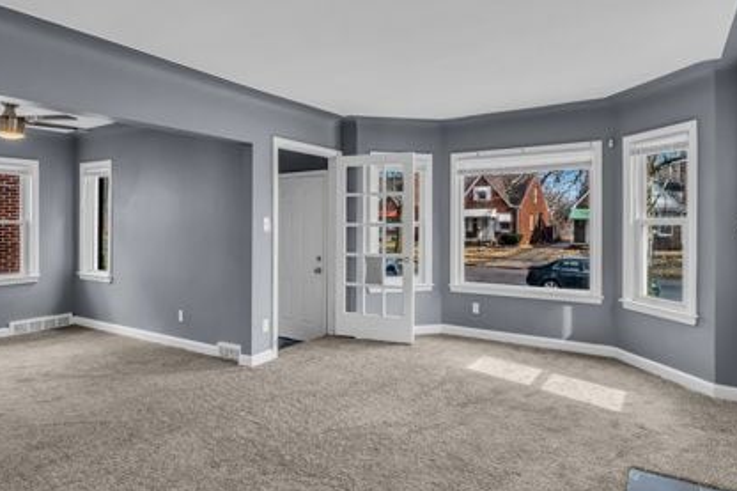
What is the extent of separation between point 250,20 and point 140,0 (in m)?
0.55

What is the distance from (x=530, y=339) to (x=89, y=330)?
5069 mm

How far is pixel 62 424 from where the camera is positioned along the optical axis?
132 inches

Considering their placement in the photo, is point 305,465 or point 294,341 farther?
point 294,341

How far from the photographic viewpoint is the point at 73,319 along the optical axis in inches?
251

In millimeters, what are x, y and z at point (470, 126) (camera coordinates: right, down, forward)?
(1125, -1305, 5279)

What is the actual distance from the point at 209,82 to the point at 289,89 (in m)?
0.64

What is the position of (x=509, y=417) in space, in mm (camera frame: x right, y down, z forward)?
(938, 1131, 3244)

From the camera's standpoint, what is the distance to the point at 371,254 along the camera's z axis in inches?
210

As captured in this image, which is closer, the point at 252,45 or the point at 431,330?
the point at 252,45

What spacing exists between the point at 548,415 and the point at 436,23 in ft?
8.48

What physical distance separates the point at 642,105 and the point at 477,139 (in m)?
1.66

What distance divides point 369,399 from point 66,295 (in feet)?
15.3

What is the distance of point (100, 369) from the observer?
4.53 meters

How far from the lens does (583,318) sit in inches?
184

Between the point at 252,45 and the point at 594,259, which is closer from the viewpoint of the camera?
the point at 252,45

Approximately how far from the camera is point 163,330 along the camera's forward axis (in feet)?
17.8

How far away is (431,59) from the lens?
11.0ft

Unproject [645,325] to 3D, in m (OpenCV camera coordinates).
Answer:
(2.40, 0.68, 4.13)

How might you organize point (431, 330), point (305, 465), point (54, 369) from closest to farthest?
point (305, 465), point (54, 369), point (431, 330)

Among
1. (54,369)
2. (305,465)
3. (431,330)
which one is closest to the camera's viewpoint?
(305,465)

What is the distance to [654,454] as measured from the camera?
270 cm

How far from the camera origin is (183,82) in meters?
3.83
